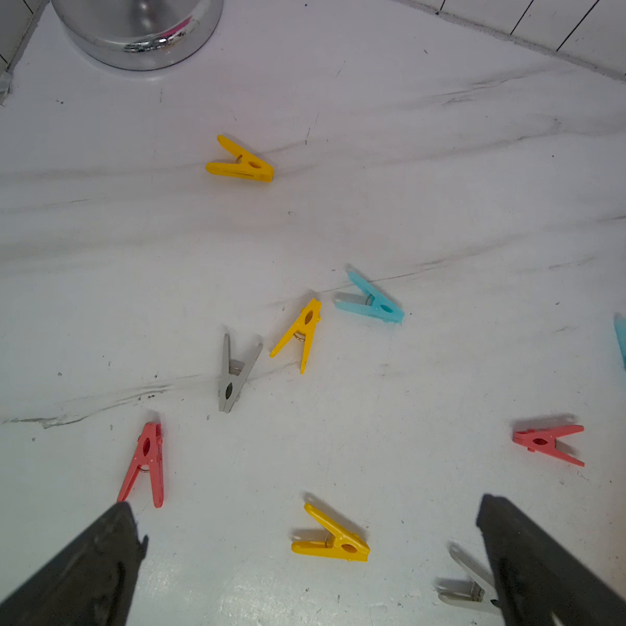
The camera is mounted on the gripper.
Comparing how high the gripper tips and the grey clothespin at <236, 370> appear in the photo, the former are lower.
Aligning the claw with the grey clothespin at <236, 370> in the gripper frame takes 4.7cm to the left and 7.3cm down.
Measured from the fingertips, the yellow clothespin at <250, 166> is 26.4cm away.
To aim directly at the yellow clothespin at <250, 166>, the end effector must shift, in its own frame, up.
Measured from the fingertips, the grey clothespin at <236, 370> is 18.6cm away.
